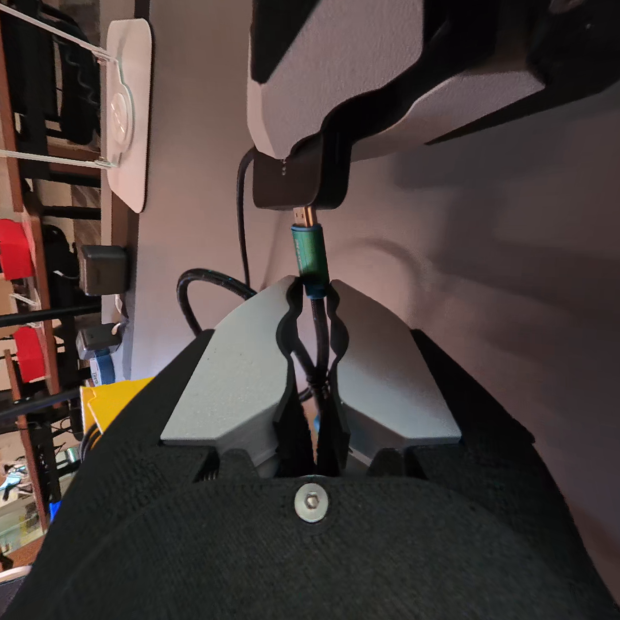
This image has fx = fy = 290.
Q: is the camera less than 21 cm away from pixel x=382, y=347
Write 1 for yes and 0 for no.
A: 1
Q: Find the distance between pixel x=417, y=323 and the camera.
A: about 17.0 cm
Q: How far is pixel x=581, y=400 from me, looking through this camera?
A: about 12.5 cm
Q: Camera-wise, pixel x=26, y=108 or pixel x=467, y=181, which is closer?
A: pixel x=467, y=181
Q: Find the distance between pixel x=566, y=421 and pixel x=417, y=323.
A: about 7.7 cm
